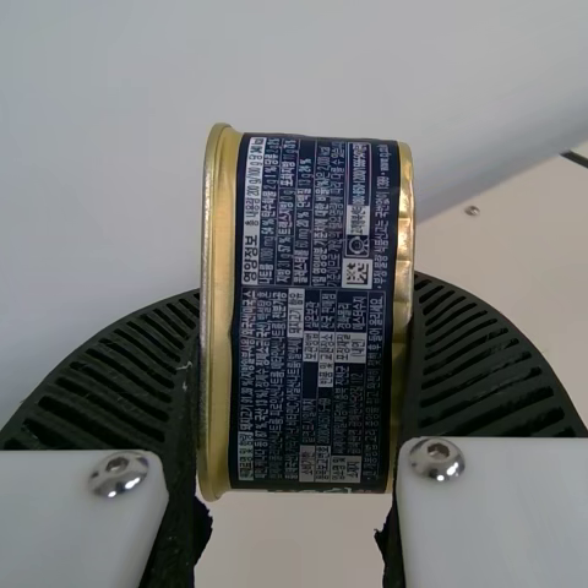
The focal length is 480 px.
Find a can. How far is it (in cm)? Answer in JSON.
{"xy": [309, 221], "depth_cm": 10.6}
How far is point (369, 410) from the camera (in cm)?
10.8
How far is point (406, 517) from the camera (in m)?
0.061
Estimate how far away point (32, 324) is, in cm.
39.5
